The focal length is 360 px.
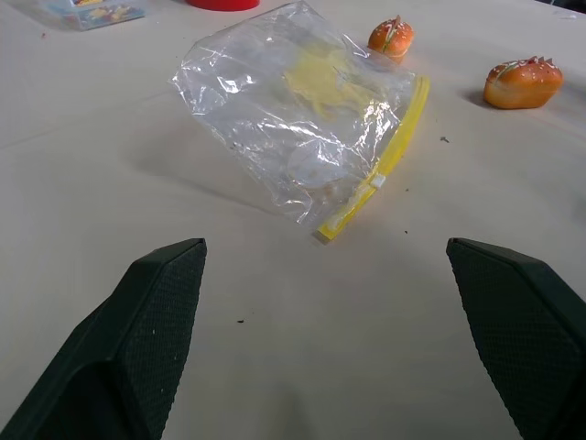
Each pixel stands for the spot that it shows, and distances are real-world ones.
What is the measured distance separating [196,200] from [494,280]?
6.47 inches

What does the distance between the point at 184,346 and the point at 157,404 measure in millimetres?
16

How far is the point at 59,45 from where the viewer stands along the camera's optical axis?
349 mm

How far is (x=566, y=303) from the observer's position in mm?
64

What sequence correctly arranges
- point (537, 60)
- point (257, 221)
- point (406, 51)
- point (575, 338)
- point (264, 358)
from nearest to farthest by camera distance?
point (575, 338)
point (264, 358)
point (257, 221)
point (537, 60)
point (406, 51)

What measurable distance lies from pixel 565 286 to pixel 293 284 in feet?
0.38

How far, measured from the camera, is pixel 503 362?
76mm

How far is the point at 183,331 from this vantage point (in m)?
0.08

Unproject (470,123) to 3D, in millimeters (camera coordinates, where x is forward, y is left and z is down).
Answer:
(302, -150, -84)

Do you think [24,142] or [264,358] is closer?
[264,358]

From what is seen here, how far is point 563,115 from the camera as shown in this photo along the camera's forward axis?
1.074 ft

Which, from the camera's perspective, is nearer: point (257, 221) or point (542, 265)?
point (542, 265)

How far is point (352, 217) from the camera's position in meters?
0.21

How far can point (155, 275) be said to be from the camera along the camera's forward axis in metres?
0.07

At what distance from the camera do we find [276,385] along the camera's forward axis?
5.27 inches

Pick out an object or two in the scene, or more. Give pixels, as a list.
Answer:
- bag (294, 111)

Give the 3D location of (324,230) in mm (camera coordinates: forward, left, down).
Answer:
(196, -18, 4)

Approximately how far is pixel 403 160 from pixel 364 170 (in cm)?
3.4
